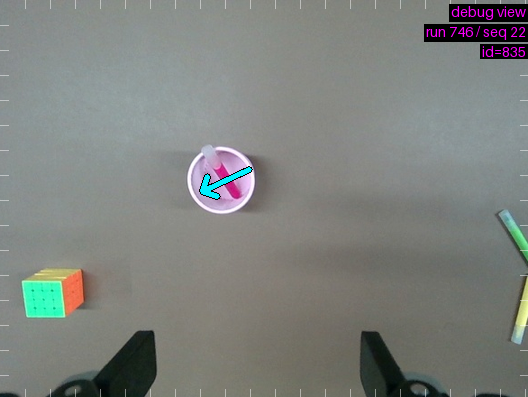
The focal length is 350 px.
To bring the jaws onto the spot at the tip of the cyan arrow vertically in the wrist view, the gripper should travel 2.9 inches up.
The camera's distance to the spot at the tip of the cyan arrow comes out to 20.5 inches.
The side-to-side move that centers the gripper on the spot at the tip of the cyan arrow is 4.2 inches to the left.
